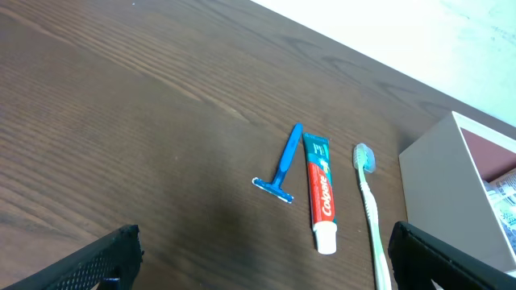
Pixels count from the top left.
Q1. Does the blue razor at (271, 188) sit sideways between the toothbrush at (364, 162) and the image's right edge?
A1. no

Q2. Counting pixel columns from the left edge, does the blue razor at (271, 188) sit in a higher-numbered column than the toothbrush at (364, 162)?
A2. no

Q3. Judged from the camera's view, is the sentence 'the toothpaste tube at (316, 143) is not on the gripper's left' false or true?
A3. true

